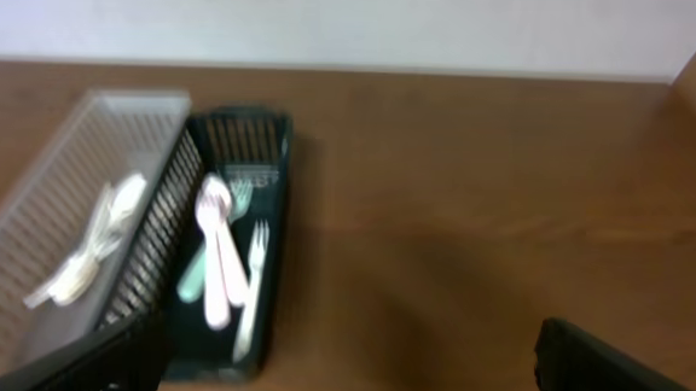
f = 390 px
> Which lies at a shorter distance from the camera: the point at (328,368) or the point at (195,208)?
the point at (328,368)
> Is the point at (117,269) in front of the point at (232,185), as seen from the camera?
yes
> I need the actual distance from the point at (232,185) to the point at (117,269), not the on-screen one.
192 millimeters
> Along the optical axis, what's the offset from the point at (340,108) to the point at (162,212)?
-222 millimeters
